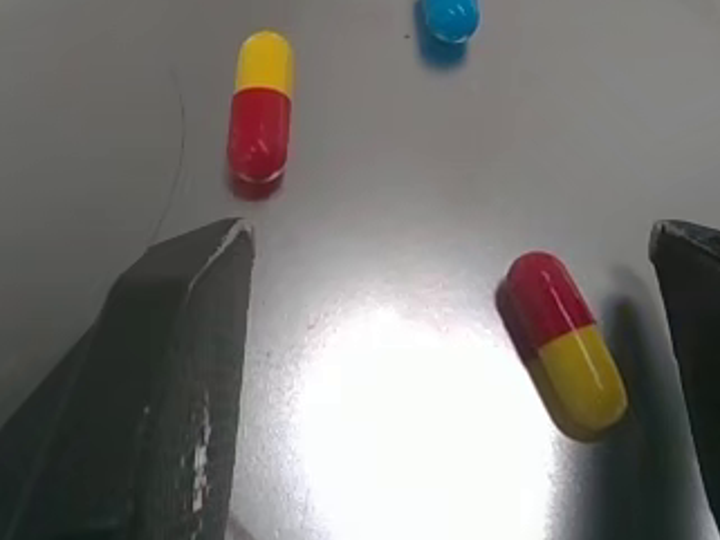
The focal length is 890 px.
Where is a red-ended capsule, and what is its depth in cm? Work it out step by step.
Location: (259, 122)
Opposite edges: (253, 184), (267, 33)
Size in pixels = √((267 − 253)² + (184 − 33)²) = 152 px
Real size ≈ 2.0 cm
Distance = focal length × real size ÷ size in pixels = 890 × 2.0 ÷ 152 = 11.7 cm
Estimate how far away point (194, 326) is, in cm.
8.5
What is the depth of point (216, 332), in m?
0.094
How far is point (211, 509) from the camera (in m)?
0.087
